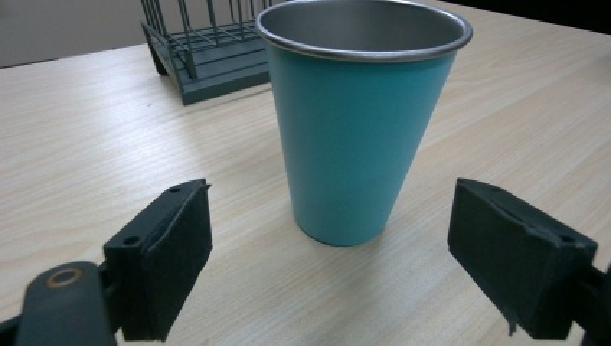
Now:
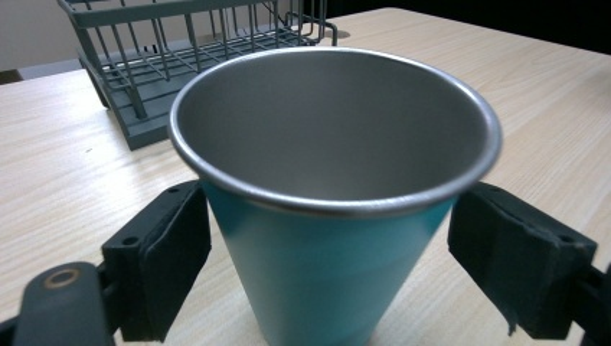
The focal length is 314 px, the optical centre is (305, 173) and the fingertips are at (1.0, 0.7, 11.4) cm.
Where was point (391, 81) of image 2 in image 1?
[405, 22]
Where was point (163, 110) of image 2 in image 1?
[209, 73]
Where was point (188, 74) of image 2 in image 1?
[232, 42]
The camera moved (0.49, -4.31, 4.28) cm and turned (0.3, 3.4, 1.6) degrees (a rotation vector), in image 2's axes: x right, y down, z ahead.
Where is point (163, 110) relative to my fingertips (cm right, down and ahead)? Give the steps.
Same point in image 1: (209, 73)
Lens distortion: small
Corrected for the turn = (209, 73) rotated by (-0.3, -3.4, -1.6) degrees = (186, 76)
Disparity in y = 76 - 110 = -34 px
Pixels from centre = 76 - 173 = -97 px
Depth = (focal length · move down - pixels from centre · move ahead) / disparity = (314 · (-4.31) - (-97) · 4.28) / (-34) = (-1353.34 - (-415.16)) / (-34) = -938.18 / (-34) = 27.6 cm
Right of the camera = (x - centre x) · depth / focal length = (163 - 305) · 27.6 / 314 = -12.5 cm
Down from the camera = (y - centre y) · depth / focal length = (110 - 173) · 27.6 / 314 = -5.5 cm
Offset = (right, down, depth) - fingertips = (-12.5, -5.5, 27.6) - (1.0, 0.7, 11.4) = (-13.5, -6.2, 16.2) cm
Would the fingertips close on that exact spot? no
